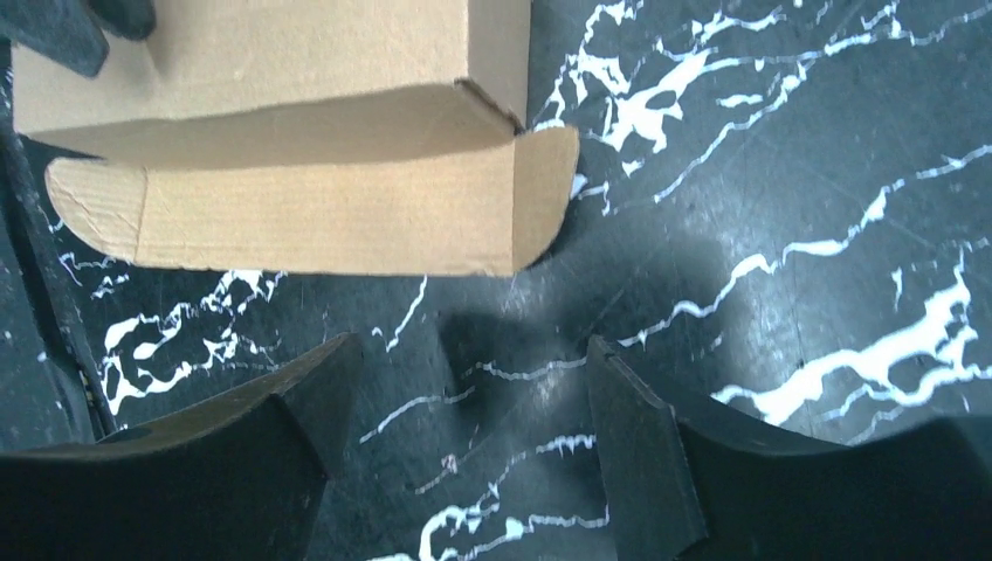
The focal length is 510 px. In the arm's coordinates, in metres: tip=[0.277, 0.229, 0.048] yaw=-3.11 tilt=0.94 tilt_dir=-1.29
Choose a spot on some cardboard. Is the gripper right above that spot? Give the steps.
Cardboard: pixel (301, 123)
Where the gripper would land: (502, 338)
Gap right in the image ≈ -0.053 m
Gap up in the image ≈ 0.069 m
Image right, in the arm's axes = (cos(yaw), sin(yaw)) = (cos(-3.11), sin(-3.11)) = (-1.000, -0.032)
Image up, in the arm's axes = (-sin(yaw), cos(yaw)) = (0.032, -1.000)
Move = gap right × image right + gap up × image up = -0.053 × (-1.000, -0.032) + 0.069 × (0.032, -1.000) = (0.055, -0.067) m
Target = tip + move = (0.277, 0.229) + (0.055, -0.067) = (0.332, 0.162) m
Length of the move = √(0.055² + (-0.067)²) = 0.087 m
Lined up (within 0.02 m)? 0.087 ≥ 0.02, so no
